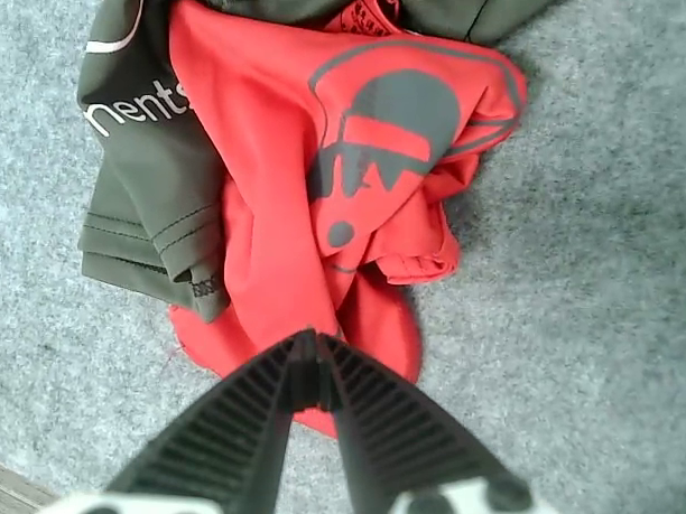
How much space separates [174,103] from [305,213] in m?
0.10

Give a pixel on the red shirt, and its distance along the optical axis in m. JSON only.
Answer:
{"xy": [360, 168], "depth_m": 0.170}

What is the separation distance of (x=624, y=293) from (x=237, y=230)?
16.6cm

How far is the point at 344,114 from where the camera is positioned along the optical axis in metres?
0.17

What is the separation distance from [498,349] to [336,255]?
0.09 meters

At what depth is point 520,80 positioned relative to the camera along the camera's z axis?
18.1 cm

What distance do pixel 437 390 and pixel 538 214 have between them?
0.302ft

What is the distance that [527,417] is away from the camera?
0.744 ft

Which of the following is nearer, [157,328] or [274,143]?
[274,143]

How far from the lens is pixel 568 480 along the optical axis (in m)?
0.22

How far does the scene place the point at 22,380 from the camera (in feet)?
0.94

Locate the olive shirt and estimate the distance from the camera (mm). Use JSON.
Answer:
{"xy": [146, 156], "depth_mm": 201}

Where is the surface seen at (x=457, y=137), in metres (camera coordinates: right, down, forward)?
(0.040, -0.041, 0.175)

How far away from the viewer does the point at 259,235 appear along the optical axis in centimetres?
18.4

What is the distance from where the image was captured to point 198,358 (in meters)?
0.24

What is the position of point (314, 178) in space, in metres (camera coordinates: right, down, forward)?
(-0.011, -0.029, 0.188)

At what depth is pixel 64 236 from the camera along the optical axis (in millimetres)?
275

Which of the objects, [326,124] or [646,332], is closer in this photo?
[326,124]

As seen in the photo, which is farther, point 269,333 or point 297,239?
point 269,333
